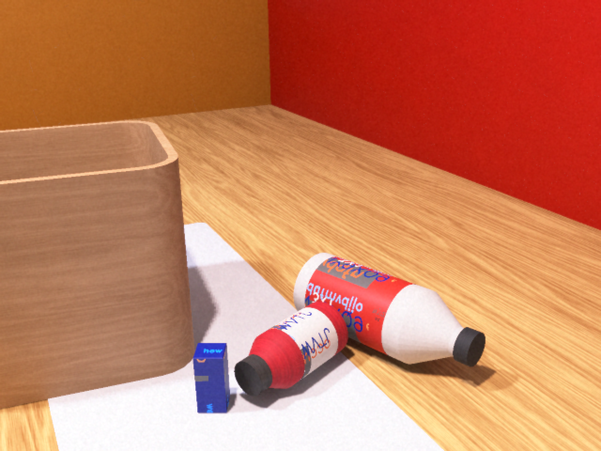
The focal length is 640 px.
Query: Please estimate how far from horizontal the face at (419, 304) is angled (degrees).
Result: about 37 degrees
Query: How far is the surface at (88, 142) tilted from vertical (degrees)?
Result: about 0 degrees
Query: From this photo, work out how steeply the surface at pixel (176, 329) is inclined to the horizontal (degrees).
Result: about 90 degrees
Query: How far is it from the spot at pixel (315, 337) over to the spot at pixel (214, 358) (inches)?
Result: about 3.6 inches
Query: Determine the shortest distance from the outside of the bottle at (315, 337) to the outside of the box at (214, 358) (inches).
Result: about 0.2 inches
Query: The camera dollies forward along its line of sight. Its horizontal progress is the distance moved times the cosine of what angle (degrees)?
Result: about 21 degrees
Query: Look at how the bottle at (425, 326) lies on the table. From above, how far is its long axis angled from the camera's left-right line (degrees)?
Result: about 44 degrees
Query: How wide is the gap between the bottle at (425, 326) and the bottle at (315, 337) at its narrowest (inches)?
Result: about 0.3 inches
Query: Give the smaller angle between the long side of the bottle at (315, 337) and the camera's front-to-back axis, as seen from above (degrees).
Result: about 40 degrees
